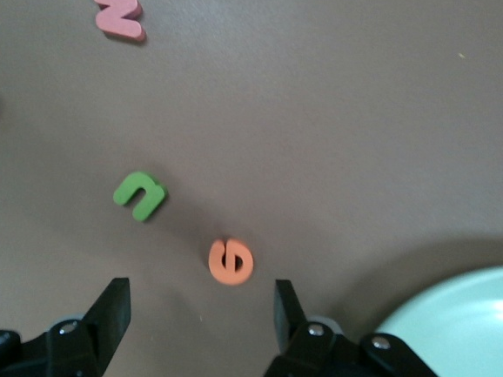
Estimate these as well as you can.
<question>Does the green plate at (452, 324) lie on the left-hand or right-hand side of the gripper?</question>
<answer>right</answer>
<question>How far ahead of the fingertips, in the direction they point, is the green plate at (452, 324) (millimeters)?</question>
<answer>25</answer>
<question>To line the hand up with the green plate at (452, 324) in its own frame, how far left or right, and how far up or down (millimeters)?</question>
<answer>right: 142, down: 31</answer>
